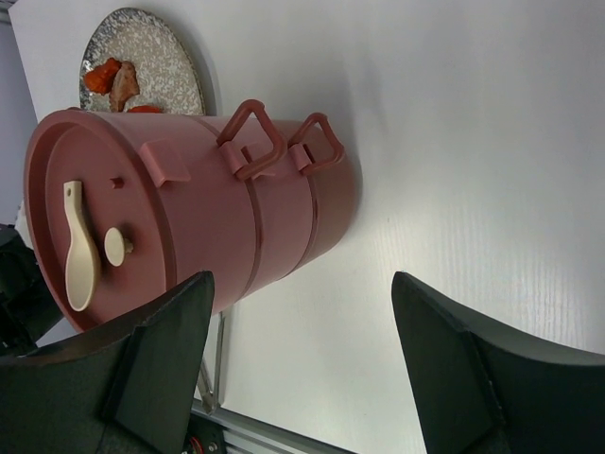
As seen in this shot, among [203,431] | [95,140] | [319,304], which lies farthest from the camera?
[203,431]

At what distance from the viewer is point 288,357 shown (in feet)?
1.541

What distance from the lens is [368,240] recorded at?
0.373 metres

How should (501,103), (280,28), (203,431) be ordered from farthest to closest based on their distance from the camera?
(203,431) > (280,28) > (501,103)

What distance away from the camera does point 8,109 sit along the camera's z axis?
68.7 centimetres

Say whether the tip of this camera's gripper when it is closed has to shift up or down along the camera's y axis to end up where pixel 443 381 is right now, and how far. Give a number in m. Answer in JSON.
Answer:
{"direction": "down", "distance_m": 0.020}

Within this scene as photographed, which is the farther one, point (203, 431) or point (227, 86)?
point (203, 431)

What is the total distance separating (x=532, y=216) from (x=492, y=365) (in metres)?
0.265

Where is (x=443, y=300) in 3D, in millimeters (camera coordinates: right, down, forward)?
(41, 21, 110)

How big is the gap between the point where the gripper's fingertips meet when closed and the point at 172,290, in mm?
51

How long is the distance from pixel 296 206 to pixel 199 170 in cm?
8.5

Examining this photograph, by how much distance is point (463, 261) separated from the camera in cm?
32.7

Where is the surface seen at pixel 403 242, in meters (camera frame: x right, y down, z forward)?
(0.092, 0.011, 0.353)

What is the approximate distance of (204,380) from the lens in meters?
0.562

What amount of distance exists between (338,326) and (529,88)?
289mm

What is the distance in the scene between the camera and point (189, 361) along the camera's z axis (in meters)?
0.118

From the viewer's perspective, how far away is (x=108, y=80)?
0.513m

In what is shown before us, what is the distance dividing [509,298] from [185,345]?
290mm

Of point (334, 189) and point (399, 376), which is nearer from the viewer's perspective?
point (334, 189)

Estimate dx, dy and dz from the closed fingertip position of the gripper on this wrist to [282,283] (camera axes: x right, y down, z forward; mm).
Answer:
(-27, 44, 298)

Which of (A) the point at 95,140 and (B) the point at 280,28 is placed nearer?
(A) the point at 95,140

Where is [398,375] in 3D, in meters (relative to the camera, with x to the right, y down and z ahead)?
(0.097, 0.152, 0.389)

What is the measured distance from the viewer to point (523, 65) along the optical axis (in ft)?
0.891

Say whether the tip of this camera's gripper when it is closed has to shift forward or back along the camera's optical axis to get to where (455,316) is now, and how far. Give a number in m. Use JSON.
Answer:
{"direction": "back", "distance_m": 0.053}

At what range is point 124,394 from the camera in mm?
76

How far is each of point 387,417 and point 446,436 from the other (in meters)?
0.355

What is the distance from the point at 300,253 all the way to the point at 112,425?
21.8 cm
